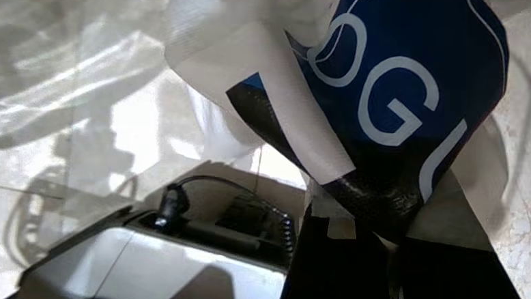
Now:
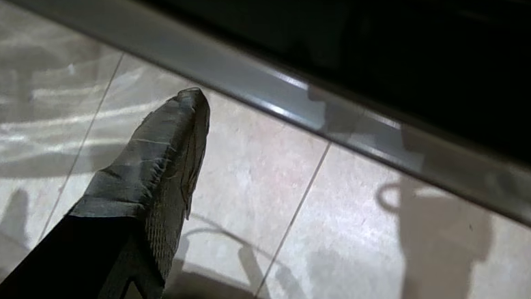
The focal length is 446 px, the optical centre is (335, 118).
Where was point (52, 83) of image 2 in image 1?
[30, 52]
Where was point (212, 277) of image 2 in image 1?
[218, 171]
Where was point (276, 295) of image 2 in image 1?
[274, 169]
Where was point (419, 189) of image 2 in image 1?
hidden
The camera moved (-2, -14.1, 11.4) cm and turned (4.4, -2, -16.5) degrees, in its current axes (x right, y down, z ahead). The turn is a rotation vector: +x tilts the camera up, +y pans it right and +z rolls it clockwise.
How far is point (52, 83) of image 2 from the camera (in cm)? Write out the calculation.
In image 1: (30, 52)
Lens distortion: small
With the camera's turn undone = (30, 52) rotated by (-4.4, 2, 16.5) degrees = (82, 9)
Disparity in y = 9 - 83 = -74 px
Pixels from centre = 9 - 118 = -109 px
Depth = (focal length · move down - pixels from centre · move ahead) / disparity = (446 · (-14.1) - (-109) · 11.4) / (-74) = (-6288.6 - (-1242.6)) / (-74) = -5046 / (-74) = 68.2 cm
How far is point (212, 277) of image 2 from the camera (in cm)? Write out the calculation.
In image 1: (218, 171)
Lens distortion: small
With the camera's turn undone = (218, 171) rotated by (-4.4, 2, 16.5) degrees = (218, 172)
Disparity in y = 172 - 277 = -105 px
Pixels from centre = 172 - 118 = 54 px
Depth = (focal length · move down - pixels from centre · move ahead) / disparity = (446 · (-14.1) - 54 · 11.4) / (-105) = (-6288.6 - 615.6) / (-105) = -6904.2 / (-105) = 65.8 cm
